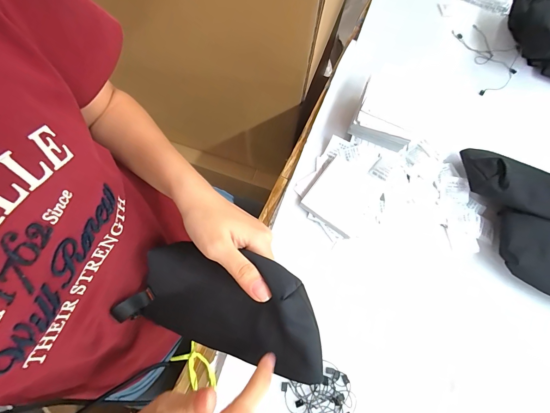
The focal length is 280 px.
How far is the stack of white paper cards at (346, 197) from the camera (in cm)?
43.5
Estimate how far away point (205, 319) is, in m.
0.233
